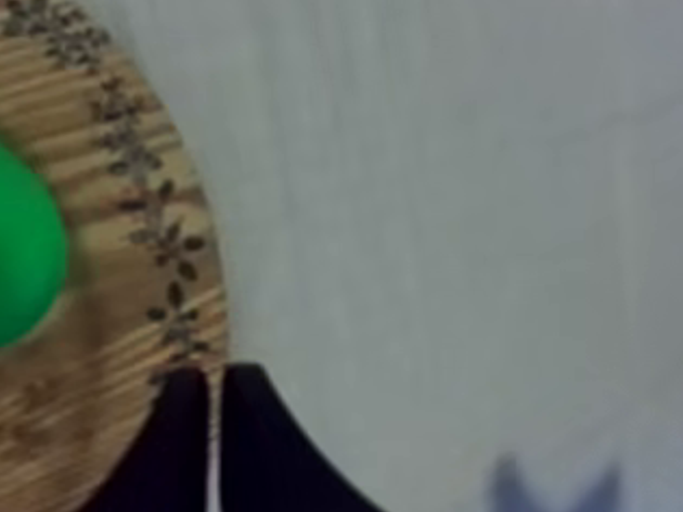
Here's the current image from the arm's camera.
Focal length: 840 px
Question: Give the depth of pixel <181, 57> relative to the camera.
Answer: The camera is 323 millimeters from pixel <181, 57>.

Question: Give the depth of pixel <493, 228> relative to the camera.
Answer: The camera is 421 millimeters from pixel <493, 228>.

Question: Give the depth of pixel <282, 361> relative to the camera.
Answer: The camera is 360 millimeters from pixel <282, 361>.

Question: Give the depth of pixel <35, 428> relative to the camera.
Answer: The camera is 298 millimeters from pixel <35, 428>.

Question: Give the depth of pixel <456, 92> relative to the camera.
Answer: The camera is 403 millimeters from pixel <456, 92>.

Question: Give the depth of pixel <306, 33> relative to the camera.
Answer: The camera is 354 millimeters from pixel <306, 33>.

